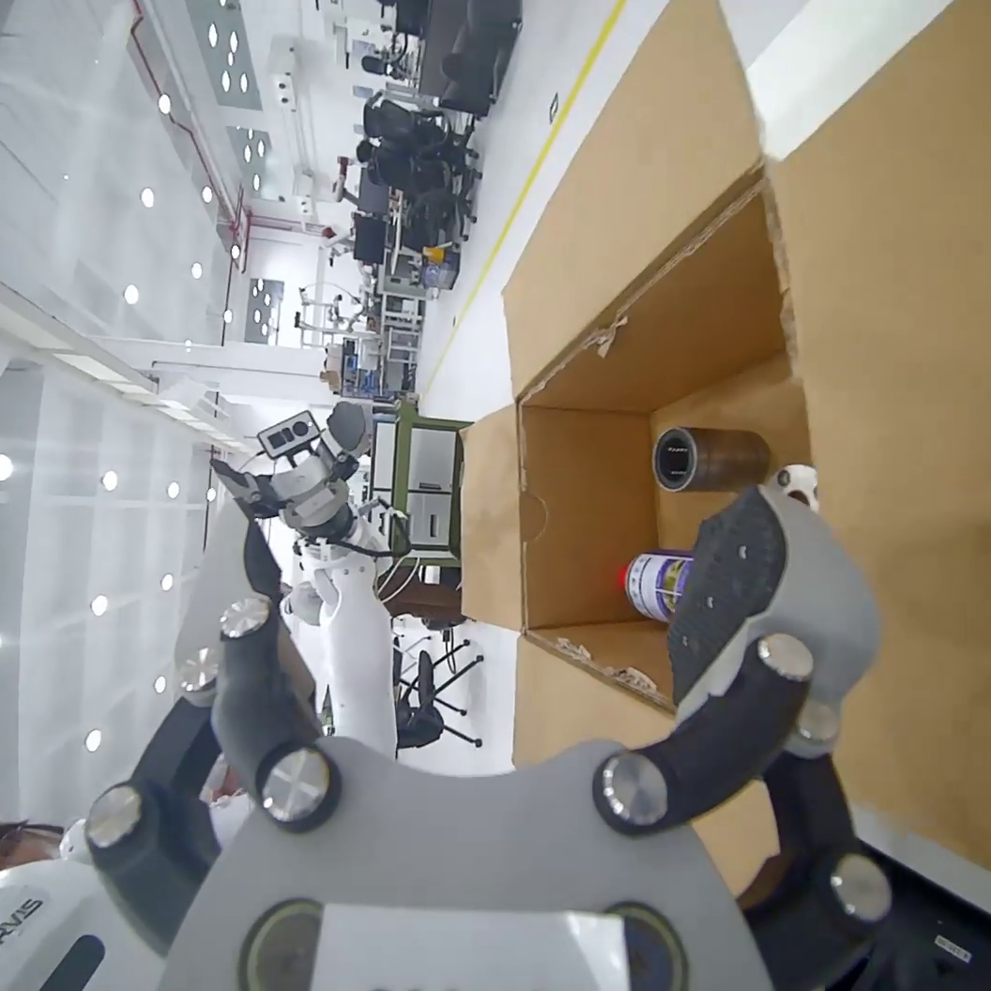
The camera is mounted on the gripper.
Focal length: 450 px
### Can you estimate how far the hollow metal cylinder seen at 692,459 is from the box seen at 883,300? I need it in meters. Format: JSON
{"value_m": 0.211}

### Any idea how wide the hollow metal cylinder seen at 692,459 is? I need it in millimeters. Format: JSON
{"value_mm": 47}

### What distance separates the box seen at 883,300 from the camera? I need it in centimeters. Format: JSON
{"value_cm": 12.5}

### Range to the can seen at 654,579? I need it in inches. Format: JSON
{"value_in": 14.9}

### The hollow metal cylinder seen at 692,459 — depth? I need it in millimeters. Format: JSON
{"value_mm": 330}

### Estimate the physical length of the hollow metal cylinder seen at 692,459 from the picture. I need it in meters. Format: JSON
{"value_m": 0.087}

